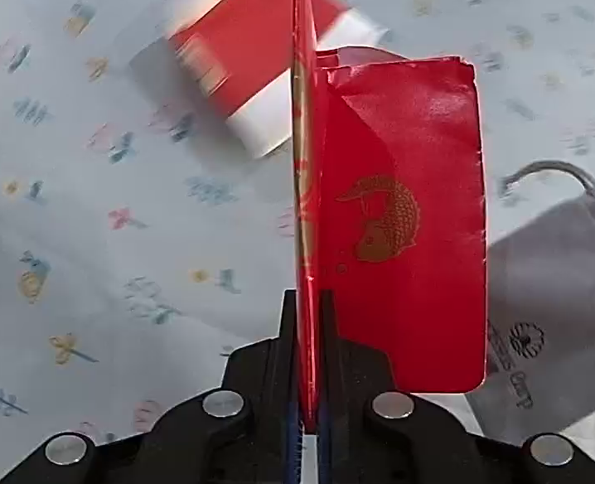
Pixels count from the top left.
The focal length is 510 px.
the surface at (593,312) z distance from camera ... 15.9 centimetres
distance from camera to the surface at (283,161) ... 24.8 centimetres
range to the surface at (569,459) ... 6.7 centimetres
the surface at (573,109) camera distance ... 30.0 centimetres
estimated depth of the surface at (61,48) ... 23.5 centimetres
viewer distance to the surface at (272,446) ... 7.9 centimetres
distance camera to the surface at (32,381) ... 19.8 centimetres
